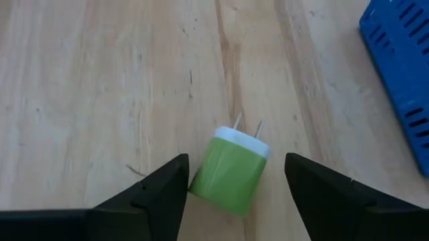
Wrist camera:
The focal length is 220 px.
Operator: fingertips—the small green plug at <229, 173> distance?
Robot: 1.8 centimetres
